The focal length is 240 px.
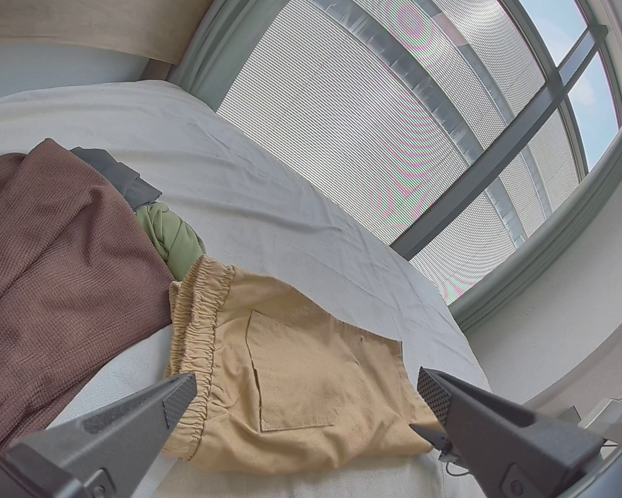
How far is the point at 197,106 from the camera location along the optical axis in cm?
79.4

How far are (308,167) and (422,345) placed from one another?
975mm

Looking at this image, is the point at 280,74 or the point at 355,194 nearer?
the point at 280,74

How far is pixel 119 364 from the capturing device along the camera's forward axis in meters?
0.133

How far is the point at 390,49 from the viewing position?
0.920 metres

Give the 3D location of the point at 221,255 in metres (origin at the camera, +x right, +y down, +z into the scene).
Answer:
(-0.137, 0.010, 0.351)

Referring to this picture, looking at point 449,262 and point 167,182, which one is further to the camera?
point 449,262

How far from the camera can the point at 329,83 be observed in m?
0.996

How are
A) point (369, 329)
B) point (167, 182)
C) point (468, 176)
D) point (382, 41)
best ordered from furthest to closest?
point (468, 176) > point (382, 41) > point (369, 329) > point (167, 182)

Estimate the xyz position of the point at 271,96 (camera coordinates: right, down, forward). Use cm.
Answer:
(-18.2, -72.1, 100.3)

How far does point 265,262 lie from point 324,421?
27.4cm

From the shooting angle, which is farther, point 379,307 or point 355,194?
point 355,194

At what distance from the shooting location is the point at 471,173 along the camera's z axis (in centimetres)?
127.5

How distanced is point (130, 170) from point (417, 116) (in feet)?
4.306

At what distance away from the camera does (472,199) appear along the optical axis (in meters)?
1.267

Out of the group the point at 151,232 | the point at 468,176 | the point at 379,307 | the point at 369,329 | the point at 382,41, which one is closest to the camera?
the point at 151,232

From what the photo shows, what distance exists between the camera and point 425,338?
2.283ft

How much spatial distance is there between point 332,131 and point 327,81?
0.241 metres

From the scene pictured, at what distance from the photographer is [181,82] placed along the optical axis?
32.39 inches

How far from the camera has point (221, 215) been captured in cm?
41.9

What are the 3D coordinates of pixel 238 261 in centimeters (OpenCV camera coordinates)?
(-11.5, 2.0, 36.7)

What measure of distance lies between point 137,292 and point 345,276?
0.482 meters

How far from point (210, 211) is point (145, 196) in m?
0.157
